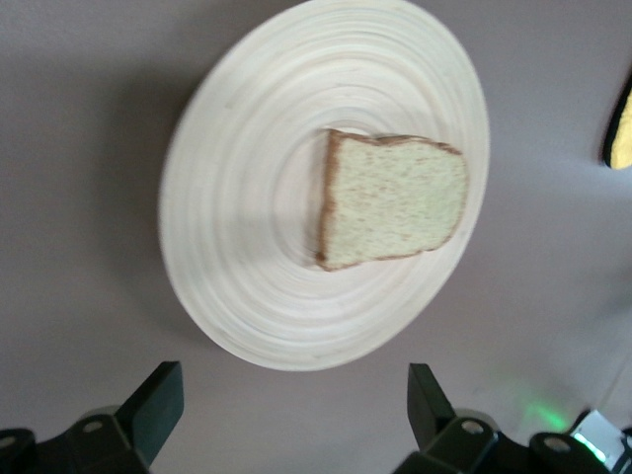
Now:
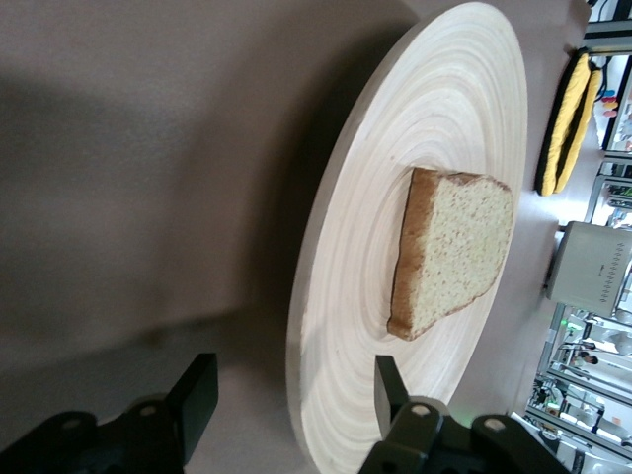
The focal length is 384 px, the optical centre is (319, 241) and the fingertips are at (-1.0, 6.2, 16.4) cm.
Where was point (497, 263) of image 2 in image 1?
[450, 222]
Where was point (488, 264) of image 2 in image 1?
[436, 221]
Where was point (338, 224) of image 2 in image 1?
[215, 165]
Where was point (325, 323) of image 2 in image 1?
[216, 234]
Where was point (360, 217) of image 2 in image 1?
[256, 165]
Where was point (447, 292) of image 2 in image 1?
[377, 239]
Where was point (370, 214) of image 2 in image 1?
[272, 163]
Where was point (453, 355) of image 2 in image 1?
[406, 300]
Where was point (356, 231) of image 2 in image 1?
[252, 175]
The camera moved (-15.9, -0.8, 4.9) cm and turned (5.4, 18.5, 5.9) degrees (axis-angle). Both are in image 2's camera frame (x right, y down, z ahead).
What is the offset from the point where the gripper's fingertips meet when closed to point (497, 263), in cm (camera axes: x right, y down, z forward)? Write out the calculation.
Same point in image 1: (450, 222)
Lens distortion: small
With the camera's turn undone = (450, 222) rotated by (-5.4, -18.5, -5.9) degrees = (321, 252)
Disparity in x = 321 - 497 = -176 px
Pixels from centre = 321 - 319 = 2 px
Depth = (focal length · move right - pixels from centre · move ahead) / disparity = (384 · (-15.9) - 2 · 4.9) / (-176) = (-6105.6 - 9.8) / (-176) = -6115.4 / (-176) = 34.7 cm
Right of the camera ≈ 16.3 cm
Down from the camera ≈ 2.0 cm
From the fingertips = (right, down, depth) - fingertips = (16.3, 2.0, 34.7) - (-1.0, 6.2, 16.4) = (17.3, -4.2, 18.3) cm
Between the fingers? no
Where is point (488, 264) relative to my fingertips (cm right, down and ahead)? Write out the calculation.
Same point in image 1: (436, 221)
Lens distortion: small
With the camera's turn undone = (436, 221) rotated by (-5.4, -18.5, -5.9) degrees = (308, 252)
Disparity in x = 308 - 488 = -180 px
Pixels from centre = 308 - 319 = -11 px
Depth = (focal length · move right - pixels from centre · move ahead) / disparity = (384 · (-15.9) - (-11) · 4.9) / (-180) = (-6105.6 - (-53.9)) / (-180) = -6051.7 / (-180) = 33.6 cm
Right of the camera ≈ 15.0 cm
Down from the camera ≈ 2.0 cm
From the fingertips = (right, down, depth) - fingertips = (15.0, 2.0, 33.6) - (-1.0, 6.2, 16.4) = (16.0, -4.2, 17.2) cm
Between the fingers? no
